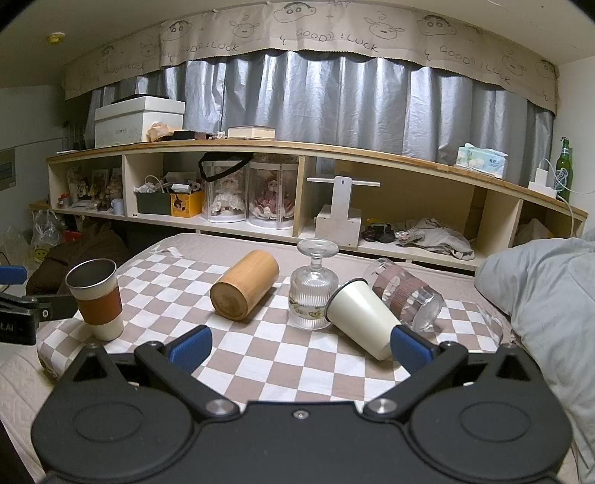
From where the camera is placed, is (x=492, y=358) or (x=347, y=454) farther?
(x=492, y=358)

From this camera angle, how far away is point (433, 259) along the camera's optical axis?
2.625 ft

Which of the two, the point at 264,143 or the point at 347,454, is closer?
the point at 347,454

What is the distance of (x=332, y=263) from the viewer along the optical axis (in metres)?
0.738

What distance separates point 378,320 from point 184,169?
1.101m

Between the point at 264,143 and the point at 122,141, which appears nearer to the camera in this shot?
the point at 264,143

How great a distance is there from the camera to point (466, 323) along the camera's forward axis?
434 millimetres

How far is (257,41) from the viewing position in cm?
86.5

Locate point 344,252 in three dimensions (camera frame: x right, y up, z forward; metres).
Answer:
(0.124, 0.017, 0.835)

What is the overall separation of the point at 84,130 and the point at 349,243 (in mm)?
1657

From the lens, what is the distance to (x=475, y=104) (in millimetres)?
850

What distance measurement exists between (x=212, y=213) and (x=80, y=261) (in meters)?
0.529

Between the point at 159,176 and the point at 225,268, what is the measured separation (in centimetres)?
82.2

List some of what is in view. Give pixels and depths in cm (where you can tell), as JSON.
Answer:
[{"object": "upturned ribbed glass goblet", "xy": [312, 293]}, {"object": "fallen clear tumbler", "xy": [405, 293]}, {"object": "cream cup", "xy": [359, 319], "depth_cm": 36.6}]

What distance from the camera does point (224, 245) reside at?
797 mm

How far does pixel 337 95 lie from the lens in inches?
37.67

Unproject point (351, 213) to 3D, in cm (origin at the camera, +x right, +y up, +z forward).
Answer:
(14.9, 14.2, 85.7)

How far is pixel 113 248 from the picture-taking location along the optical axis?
87.8cm
